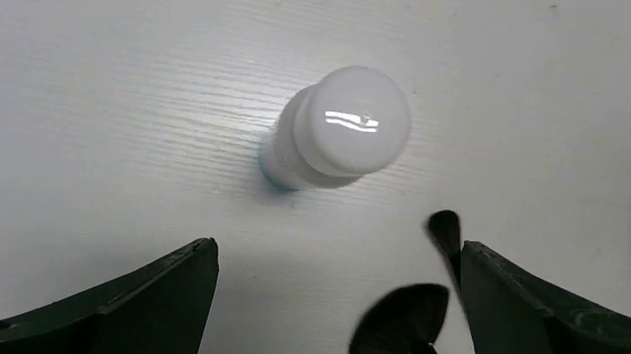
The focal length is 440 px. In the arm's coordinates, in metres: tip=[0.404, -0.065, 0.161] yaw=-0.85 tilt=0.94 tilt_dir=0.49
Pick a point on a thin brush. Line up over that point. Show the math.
Thin brush: at (400, 328)
Going straight down, the gripper lands at: (278, 230)
Offset right in the image ~ 0.081 m
Offset up in the image ~ -0.067 m
Image right, in the arm's axes = (cos(yaw), sin(yaw)) = (cos(-0.85), sin(-0.85)) = (0.660, -0.751)
Image up, in the arm's axes = (-sin(yaw), cos(yaw)) = (0.751, 0.660)
Move = offset right * image right + offset up * image up = 0.081 * (0.660, -0.751) + (-0.067) * (0.751, 0.660) = (0.003, -0.105) m
Target = tip + move = (0.404, -0.065) + (0.003, -0.105) = (0.407, -0.170) m
Length of the move = sqrt(0.003**2 + (-0.105)**2) = 0.105 m
Lined up before moving (within 0.02 m)? 0.105 >= 0.02, so no
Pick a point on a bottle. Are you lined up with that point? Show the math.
Bottle: at (344, 127)
Going straight down, the gripper lands at: (278, 230)
Offset right in the image ~ -0.002 m
Offset up in the image ~ 0.039 m
Image right, in the arm's axes = (cos(yaw), sin(yaw)) = (cos(-0.85), sin(-0.85)) = (0.660, -0.751)
Image up, in the arm's axes = (-sin(yaw), cos(yaw)) = (0.751, 0.660)
Move = offset right * image right + offset up * image up = -0.002 * (0.660, -0.751) + 0.039 * (0.751, 0.660) = (0.028, 0.027) m
Target = tip + move = (0.404, -0.065) + (0.028, 0.027) = (0.432, -0.038) m
Length of the move = sqrt(0.028**2 + 0.027**2) = 0.039 m
Lined up (within 0.02 m)? 0.039 >= 0.02, so no
